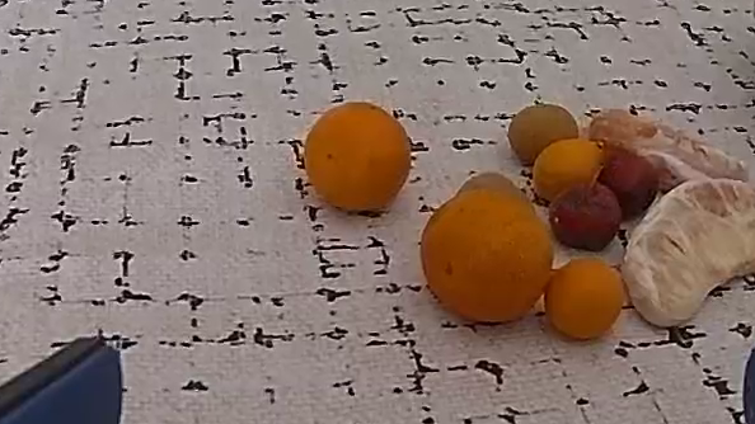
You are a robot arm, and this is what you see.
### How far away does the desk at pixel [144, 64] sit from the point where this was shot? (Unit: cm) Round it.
41

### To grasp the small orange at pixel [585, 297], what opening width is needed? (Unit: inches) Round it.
1

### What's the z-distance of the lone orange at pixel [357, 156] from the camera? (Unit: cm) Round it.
32

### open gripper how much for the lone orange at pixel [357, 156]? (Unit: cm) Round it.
4

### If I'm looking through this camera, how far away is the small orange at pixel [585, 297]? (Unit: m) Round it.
0.28

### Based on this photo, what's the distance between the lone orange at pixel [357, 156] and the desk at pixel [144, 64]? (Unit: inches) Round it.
6

